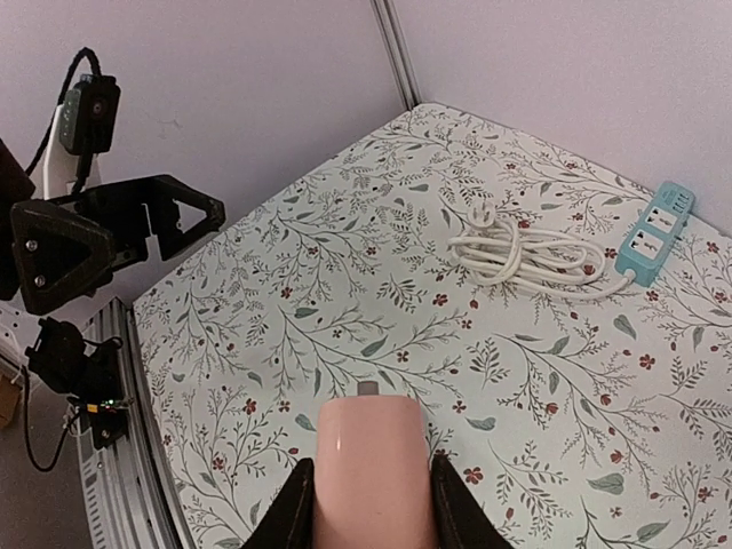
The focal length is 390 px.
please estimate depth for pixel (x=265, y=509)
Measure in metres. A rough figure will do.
Approximately 0.33 m
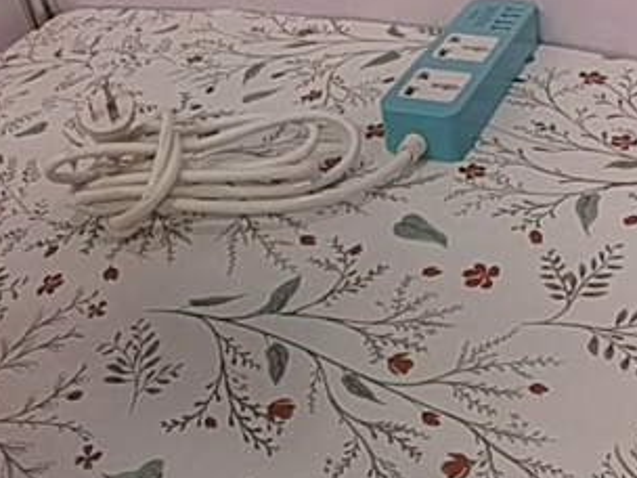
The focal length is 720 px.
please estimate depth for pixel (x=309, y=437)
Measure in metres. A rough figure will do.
Approximately 0.28 m
